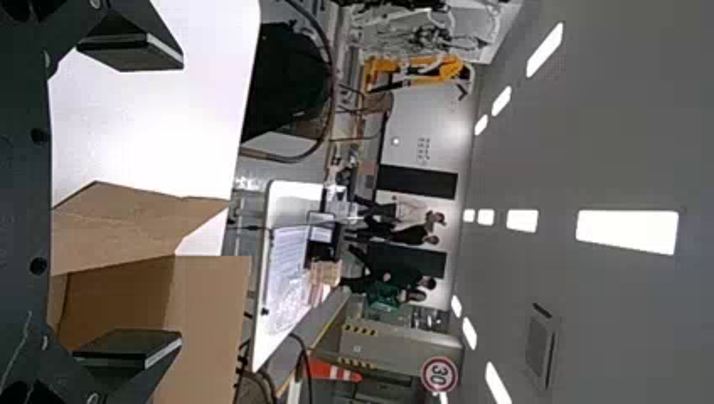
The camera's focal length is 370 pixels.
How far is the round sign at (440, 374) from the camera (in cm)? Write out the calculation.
Real size: about 44.5 cm
Edge pixels: (421, 374), (457, 374)
Size in the image = 457 - 421 = 36 px
Depth = focal length * real size / size in the image = 370 * 44.5 / 36 = 457.4 cm
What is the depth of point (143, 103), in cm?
39.7
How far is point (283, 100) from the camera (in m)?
1.19
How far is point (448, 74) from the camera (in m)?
5.88
